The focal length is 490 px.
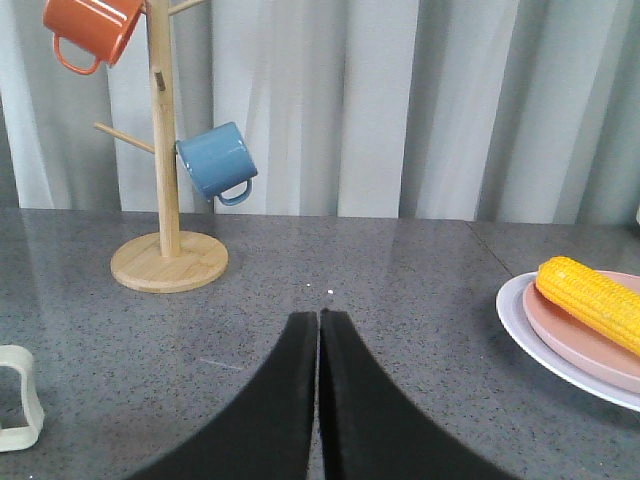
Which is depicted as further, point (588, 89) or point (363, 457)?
point (588, 89)

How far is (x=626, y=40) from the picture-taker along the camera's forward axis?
2.278 feet

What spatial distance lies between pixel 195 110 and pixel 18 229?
10.91 inches

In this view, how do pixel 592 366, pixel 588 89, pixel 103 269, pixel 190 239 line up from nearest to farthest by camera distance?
pixel 592 366
pixel 103 269
pixel 190 239
pixel 588 89

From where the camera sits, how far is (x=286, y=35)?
25.00 inches

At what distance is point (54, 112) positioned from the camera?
2.163 ft

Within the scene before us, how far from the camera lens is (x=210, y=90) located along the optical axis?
2.248ft

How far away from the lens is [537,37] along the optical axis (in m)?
0.682

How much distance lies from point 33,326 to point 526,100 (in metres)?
0.687

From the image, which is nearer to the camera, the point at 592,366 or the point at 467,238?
the point at 592,366

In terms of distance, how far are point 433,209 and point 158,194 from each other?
423 mm

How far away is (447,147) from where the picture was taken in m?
0.722

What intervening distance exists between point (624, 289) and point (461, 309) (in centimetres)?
15.7

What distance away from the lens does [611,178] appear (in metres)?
0.789

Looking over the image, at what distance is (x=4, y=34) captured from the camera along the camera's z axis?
1.923ft

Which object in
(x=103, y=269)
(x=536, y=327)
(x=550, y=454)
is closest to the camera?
(x=550, y=454)

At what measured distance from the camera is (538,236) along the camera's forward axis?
2.440 ft

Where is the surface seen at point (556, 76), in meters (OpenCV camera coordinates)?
(0.328, -0.215, 0.695)

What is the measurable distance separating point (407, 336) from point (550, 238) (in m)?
0.371

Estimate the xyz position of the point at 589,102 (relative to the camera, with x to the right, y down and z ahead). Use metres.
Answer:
(0.387, -0.185, 0.720)

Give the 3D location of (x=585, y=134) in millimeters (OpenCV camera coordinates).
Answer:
(394, -143, 744)

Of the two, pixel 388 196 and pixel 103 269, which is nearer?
pixel 103 269

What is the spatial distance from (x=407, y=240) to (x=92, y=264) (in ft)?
1.338
